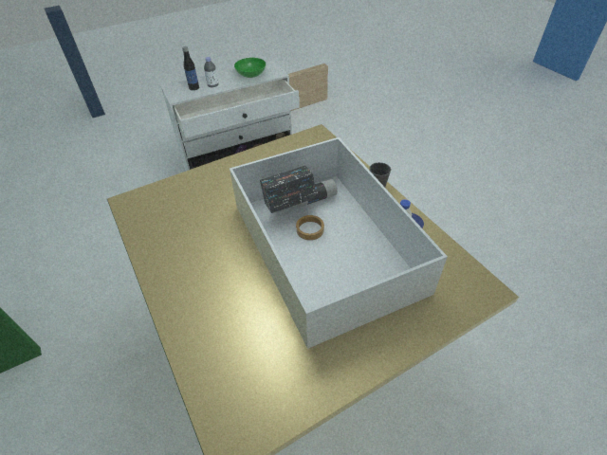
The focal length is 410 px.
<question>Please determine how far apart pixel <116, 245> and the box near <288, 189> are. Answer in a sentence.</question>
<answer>The distance of pixel <116, 245> from the box near <288, 189> is about 1.48 m.</answer>
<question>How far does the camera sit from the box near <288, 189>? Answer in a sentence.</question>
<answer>The box near <288, 189> has a depth from the camera of 1.31 m.</answer>
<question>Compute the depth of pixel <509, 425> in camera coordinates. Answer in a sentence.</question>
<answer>The camera is separated from pixel <509, 425> by 1.65 m.</answer>
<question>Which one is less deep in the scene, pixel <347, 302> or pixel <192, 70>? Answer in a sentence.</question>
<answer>Of pixel <347, 302> and pixel <192, 70>, the lower depth value goes to pixel <347, 302>.</answer>
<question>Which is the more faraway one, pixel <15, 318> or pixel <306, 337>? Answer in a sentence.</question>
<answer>Depth comparison of pixel <15, 318> and pixel <306, 337>: the farther is pixel <15, 318>.</answer>
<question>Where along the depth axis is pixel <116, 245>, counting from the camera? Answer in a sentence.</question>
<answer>Along the camera's viewing axis, pixel <116, 245> is 2.37 m out.</answer>
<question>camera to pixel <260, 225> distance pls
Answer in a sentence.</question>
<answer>From the lens, pixel <260, 225> is about 1.16 m away.</answer>
